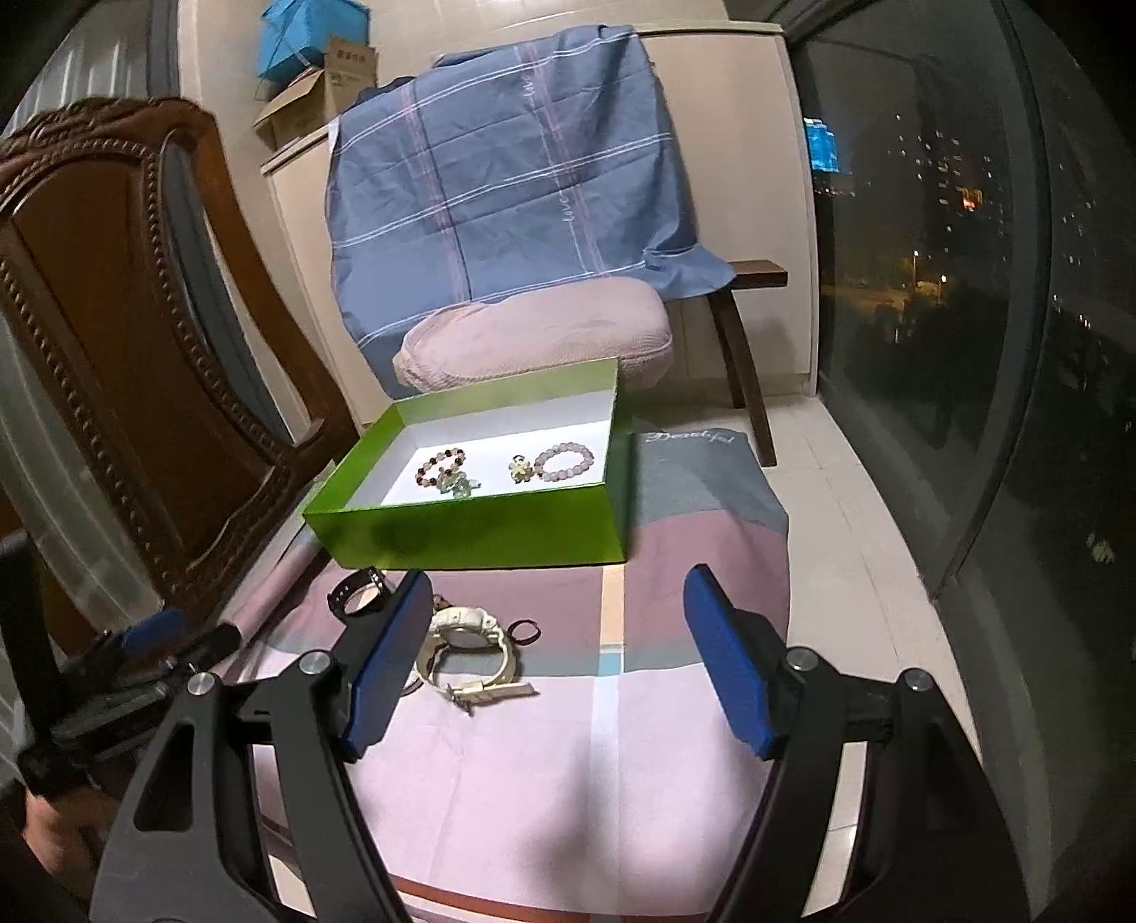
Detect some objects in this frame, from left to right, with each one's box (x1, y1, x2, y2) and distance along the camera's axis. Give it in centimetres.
- green box: [304, 359, 632, 569], 31.4 cm
- blue plaid cloth: [327, 26, 733, 395], 90.7 cm
- black ring: [327, 567, 390, 621], 33.8 cm
- pink cushion: [393, 277, 673, 392], 53.3 cm
- white wristwatch: [404, 606, 536, 711], 25.3 cm
- wooden chair: [707, 260, 788, 466], 92.6 cm

